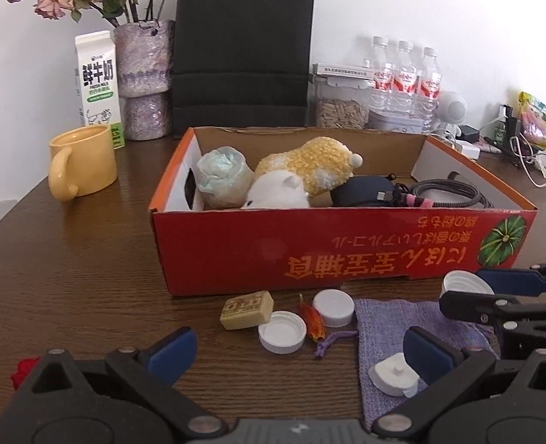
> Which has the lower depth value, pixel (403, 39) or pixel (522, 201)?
pixel (522, 201)
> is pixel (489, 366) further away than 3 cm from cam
yes
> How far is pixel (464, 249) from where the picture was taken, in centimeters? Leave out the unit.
23.7
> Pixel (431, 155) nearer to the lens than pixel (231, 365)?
no
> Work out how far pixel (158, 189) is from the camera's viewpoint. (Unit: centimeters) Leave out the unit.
22.2
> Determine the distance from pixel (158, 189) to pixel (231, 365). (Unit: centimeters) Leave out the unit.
13.0
